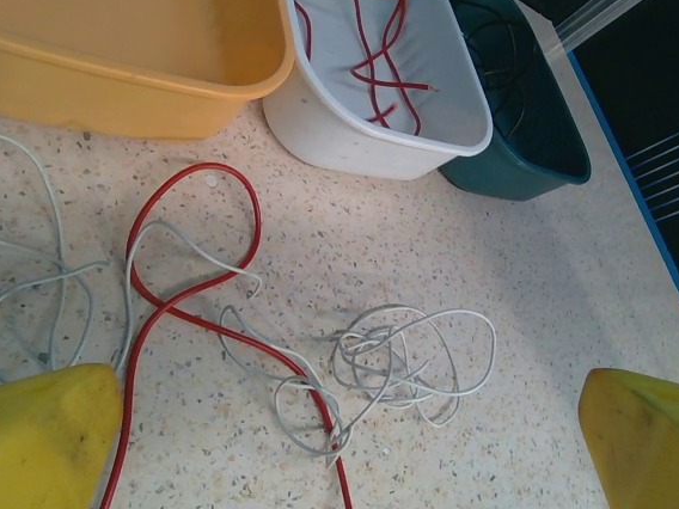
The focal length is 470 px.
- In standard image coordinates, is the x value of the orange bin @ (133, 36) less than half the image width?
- yes
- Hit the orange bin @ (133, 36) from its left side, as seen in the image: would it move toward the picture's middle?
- yes
